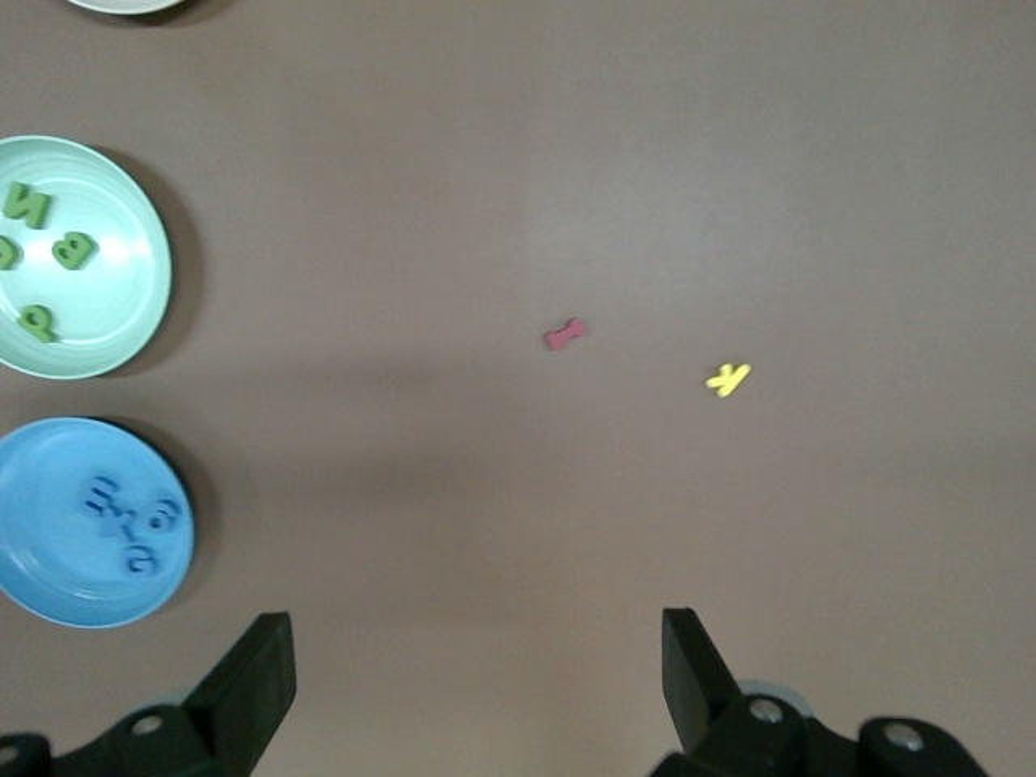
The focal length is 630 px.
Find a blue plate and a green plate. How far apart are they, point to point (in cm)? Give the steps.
Blue plate: at (94, 509), depth ≈ 56.8 cm
Green plate: at (84, 251), depth ≈ 52.5 cm
Offset across the image ≈ 22.7 cm
Depth offset = 56.8 − 52.5 = 4.3 cm
Distance = √(offset across the image² + depth offset²) = √(22.7² + 4.3²) = 23.1 cm
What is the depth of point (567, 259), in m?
0.54
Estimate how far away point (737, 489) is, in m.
0.57
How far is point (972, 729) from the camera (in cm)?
61.0
